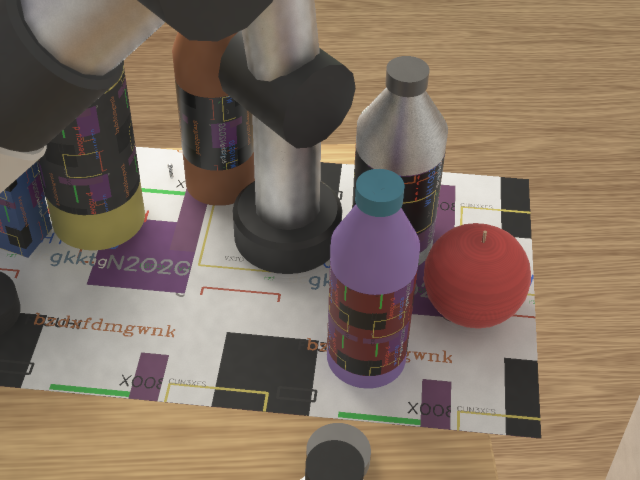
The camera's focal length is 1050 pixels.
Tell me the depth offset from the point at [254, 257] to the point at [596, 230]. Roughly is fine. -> That's about 124 centimetres.
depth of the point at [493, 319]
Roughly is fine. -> 76 centimetres.
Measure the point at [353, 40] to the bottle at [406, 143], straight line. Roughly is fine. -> About 179 centimetres apart.
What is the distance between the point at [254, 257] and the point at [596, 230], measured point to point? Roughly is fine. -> Just about 138 centimetres.
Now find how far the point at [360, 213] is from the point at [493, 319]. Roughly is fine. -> I'd say 16 centimetres.
